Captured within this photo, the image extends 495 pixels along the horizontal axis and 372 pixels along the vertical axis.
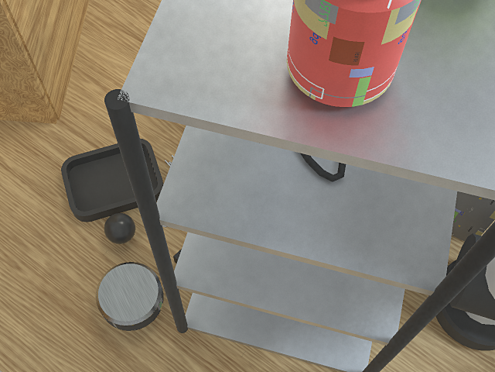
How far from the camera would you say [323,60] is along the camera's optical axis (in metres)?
0.334

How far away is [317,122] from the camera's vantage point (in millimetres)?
366

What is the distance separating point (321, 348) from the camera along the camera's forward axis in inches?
31.67

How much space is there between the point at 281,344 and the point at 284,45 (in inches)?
19.92

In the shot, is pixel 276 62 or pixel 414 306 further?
pixel 414 306

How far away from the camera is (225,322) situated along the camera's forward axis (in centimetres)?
81.8

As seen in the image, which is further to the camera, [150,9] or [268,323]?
[150,9]

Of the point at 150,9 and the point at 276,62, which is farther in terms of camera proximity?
the point at 150,9

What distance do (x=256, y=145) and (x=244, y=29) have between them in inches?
6.62

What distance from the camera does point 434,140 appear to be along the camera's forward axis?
0.361 meters

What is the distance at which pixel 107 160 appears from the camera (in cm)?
93.6

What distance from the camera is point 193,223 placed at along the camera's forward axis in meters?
0.517

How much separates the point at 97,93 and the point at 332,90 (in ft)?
2.327

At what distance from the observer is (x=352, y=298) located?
2.174 ft

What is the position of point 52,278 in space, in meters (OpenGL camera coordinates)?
(-0.265, -0.125, -0.852)

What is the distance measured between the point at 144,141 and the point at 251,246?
461 mm

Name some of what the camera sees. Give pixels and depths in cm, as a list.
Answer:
- tray (104, 182): 91.8 cm

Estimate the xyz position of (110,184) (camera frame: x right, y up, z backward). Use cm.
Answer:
(-19.9, 0.3, -91.7)
